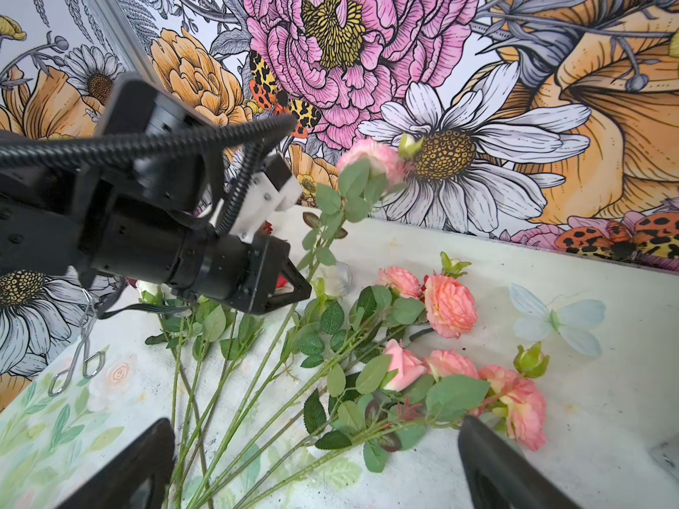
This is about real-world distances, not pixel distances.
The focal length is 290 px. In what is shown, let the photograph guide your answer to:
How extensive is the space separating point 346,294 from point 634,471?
1.166 ft

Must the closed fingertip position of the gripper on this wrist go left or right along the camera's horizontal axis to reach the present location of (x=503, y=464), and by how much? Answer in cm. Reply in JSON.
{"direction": "right", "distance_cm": 4.9}

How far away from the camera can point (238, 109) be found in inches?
23.11

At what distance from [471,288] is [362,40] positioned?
0.37m

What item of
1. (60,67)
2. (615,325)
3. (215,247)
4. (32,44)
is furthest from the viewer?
(60,67)

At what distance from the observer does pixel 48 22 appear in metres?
0.47

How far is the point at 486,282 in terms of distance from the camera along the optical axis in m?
0.45

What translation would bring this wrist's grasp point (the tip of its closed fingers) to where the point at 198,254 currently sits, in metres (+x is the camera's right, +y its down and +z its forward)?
(-0.103, -0.054, 0.120)

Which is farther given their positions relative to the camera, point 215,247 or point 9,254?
point 215,247

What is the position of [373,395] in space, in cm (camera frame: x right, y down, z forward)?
(4.1, 16.5, 35.7)

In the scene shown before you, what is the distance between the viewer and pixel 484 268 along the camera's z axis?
0.47 meters

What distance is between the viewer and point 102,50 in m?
0.54

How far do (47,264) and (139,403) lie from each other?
1.195ft

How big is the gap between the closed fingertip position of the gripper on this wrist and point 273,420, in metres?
0.31

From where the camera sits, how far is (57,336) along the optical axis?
549 millimetres

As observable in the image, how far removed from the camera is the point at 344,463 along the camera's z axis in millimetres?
325

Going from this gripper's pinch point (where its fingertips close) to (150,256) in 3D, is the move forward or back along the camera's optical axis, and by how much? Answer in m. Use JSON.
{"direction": "forward", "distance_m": 0.098}

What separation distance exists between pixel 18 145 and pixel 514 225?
567 millimetres

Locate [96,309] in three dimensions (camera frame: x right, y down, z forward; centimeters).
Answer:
(-55.9, 11.6, 60.0)

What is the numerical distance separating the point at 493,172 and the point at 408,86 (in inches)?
6.88

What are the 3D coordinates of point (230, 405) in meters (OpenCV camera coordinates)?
(-0.157, 0.203, 0.389)

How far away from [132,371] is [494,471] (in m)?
0.56

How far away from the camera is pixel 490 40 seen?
13.91 inches

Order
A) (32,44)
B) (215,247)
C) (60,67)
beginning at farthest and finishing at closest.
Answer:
(60,67) → (32,44) → (215,247)

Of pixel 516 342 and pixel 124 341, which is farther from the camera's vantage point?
pixel 124 341

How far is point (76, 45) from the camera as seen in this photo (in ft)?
1.66

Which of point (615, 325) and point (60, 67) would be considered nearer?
point (615, 325)
